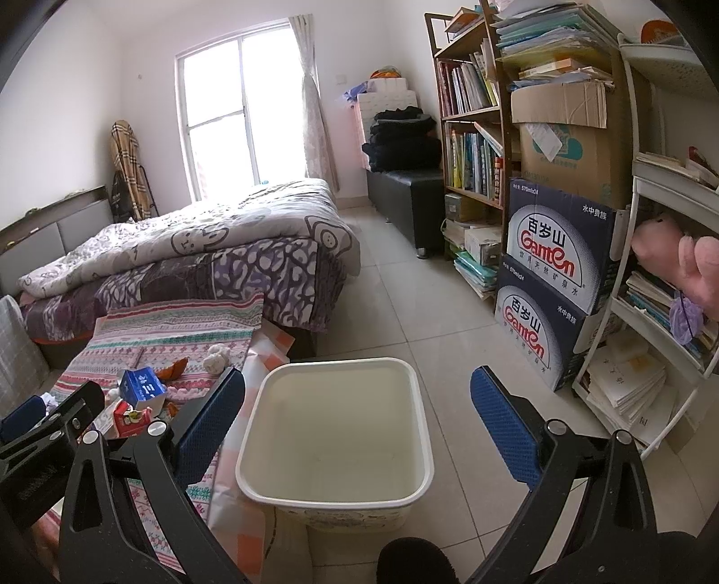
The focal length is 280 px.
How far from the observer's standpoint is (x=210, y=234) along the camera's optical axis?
2.295ft

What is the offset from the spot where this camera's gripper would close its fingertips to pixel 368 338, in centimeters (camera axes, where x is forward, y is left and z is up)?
(74.8, -2.5, -10.6)

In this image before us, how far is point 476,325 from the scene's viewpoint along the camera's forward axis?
2.838 feet

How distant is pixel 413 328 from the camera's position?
2.950 feet

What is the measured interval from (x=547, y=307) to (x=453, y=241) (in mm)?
624

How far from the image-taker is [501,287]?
79.9cm

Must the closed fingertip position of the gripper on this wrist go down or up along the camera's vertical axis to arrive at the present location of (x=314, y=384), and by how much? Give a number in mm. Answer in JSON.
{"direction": "down", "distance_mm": 108}

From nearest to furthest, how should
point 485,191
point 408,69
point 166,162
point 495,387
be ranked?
point 495,387 < point 485,191 < point 408,69 < point 166,162

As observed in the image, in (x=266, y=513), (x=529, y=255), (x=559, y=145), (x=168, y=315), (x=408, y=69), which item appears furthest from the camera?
(x=408, y=69)

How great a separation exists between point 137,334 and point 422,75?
2241 millimetres

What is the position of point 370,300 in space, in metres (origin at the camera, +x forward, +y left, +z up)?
(1.082, -0.039, -0.027)

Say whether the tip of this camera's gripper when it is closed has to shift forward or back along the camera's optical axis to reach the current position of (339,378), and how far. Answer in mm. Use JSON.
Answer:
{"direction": "forward", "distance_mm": 287}

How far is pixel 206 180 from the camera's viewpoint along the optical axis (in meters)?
2.403

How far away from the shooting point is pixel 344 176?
2.492m

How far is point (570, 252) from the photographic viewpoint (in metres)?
0.483

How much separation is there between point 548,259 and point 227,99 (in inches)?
116.23

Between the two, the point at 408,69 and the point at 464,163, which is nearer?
the point at 464,163

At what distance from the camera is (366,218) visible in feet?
7.147

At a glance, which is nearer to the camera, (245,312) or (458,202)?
(245,312)

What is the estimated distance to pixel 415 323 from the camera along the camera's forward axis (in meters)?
0.920

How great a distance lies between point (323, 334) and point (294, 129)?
7.399 ft

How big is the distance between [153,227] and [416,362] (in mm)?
1745

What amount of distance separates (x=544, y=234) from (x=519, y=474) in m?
0.677

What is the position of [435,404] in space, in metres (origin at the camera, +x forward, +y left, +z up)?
(0.624, -0.185, -0.270)

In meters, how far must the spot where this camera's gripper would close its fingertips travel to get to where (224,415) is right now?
0.067

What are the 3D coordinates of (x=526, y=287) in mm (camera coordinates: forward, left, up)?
(664, -456, 18)

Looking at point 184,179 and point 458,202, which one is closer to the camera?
point 458,202
